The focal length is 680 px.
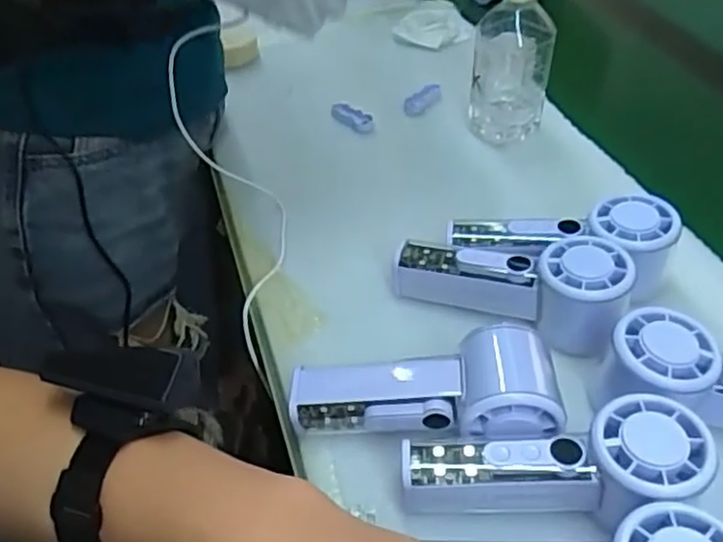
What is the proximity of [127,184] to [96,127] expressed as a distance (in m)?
0.05

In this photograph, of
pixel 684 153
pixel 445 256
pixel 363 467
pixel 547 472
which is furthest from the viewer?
pixel 684 153

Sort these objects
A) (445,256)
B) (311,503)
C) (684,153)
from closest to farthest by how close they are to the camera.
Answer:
(311,503)
(445,256)
(684,153)

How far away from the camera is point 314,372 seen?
41.1 cm

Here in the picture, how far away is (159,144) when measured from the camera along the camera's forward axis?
56.3 cm

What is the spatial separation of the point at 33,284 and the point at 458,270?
0.35 meters

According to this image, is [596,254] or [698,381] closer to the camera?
[698,381]

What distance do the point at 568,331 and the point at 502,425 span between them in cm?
10.8

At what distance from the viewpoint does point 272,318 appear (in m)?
0.51

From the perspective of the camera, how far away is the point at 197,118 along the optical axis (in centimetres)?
59.7

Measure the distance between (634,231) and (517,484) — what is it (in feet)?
0.64

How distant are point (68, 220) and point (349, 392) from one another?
0.29 meters

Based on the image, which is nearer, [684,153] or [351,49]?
[351,49]

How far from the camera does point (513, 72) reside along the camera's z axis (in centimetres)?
60.3

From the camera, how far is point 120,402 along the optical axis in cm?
31.5

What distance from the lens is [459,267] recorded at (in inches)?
18.12

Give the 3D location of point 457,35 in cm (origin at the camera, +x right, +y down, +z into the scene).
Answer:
(11.0, -27.1, 78.1)

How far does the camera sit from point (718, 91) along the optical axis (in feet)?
3.03

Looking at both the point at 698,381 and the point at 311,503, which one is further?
the point at 698,381

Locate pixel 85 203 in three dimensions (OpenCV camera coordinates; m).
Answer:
(-0.217, -0.053, 0.530)

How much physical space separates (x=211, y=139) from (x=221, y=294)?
246 mm

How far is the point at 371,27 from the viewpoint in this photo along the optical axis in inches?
31.88

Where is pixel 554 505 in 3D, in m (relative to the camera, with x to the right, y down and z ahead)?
(0.101, 0.123, 0.356)
